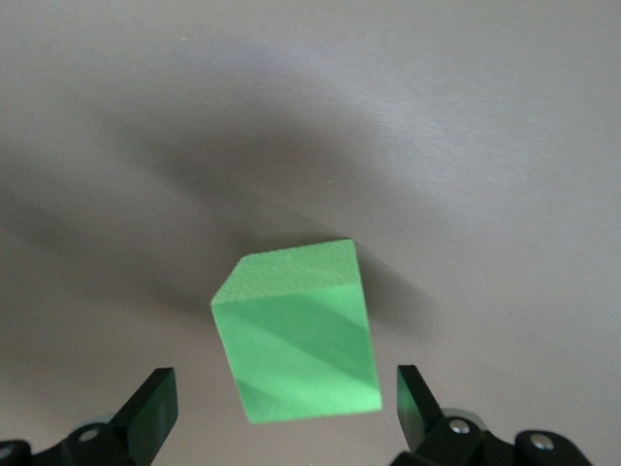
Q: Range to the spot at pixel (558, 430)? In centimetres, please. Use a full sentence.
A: The z-distance from the camera to the spot at pixel (558, 430) is 22.0 cm.
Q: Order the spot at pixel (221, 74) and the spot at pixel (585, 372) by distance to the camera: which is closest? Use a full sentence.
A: In this photo, of the spot at pixel (221, 74) and the spot at pixel (585, 372), the one closer to the camera is the spot at pixel (221, 74).
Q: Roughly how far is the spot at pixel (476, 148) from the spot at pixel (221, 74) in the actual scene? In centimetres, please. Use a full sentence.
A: The straight-line distance between the spot at pixel (476, 148) and the spot at pixel (221, 74) is 12.9 cm.
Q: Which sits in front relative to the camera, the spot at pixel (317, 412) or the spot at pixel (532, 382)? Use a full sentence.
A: Of the two, the spot at pixel (317, 412) and the spot at pixel (532, 382), the one nearest the camera is the spot at pixel (317, 412).
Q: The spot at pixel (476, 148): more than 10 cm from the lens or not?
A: Yes.
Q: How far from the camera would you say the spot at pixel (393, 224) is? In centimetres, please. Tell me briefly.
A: The spot at pixel (393, 224) sits 19.4 cm from the camera.
